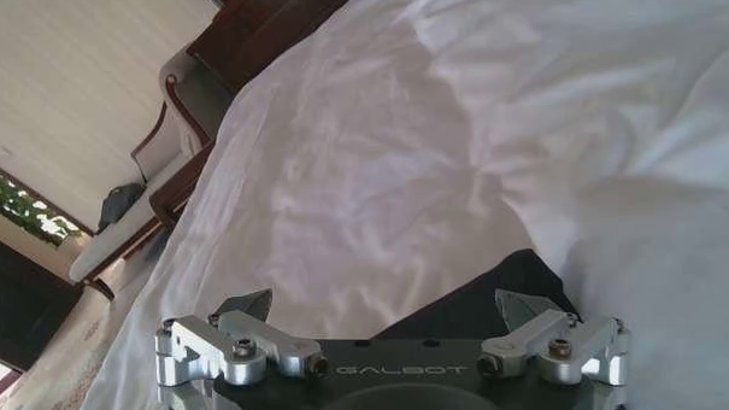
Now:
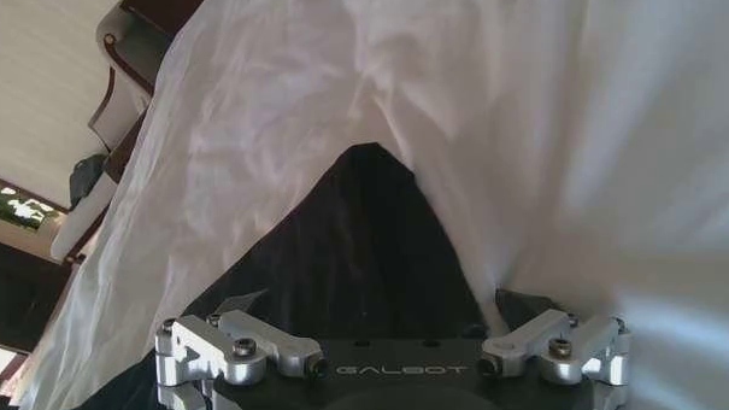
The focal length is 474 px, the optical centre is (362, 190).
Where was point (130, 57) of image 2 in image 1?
[186, 98]
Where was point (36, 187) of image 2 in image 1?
[68, 206]
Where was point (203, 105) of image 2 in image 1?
[286, 164]
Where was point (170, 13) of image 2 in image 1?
[230, 63]
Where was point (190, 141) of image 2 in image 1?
[273, 198]
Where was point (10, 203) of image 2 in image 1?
[38, 217]
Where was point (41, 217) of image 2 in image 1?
[64, 235]
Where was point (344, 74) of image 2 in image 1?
[457, 165]
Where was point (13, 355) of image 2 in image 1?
[8, 370]
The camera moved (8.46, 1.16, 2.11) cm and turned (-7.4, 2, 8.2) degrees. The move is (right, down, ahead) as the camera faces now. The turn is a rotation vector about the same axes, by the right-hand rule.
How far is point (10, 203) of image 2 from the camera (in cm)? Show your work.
Same point in image 1: (38, 217)
Lens distortion: small
Without the rotation = (38, 217) rotated by (7.4, -2, -8.2) degrees = (18, 204)
Parallax in x = 18 - 10 = 8 px, too small to triangulate
Depth by eye ≈ 455.8 cm
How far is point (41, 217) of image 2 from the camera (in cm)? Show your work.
Same point in image 1: (64, 235)
Lens distortion: small
Without the rotation = (64, 235) rotated by (7.4, -2, -8.2) degrees = (49, 218)
Parallax in x = 49 - 41 = 8 px, too small to triangulate
Depth by eye ≈ 472.0 cm
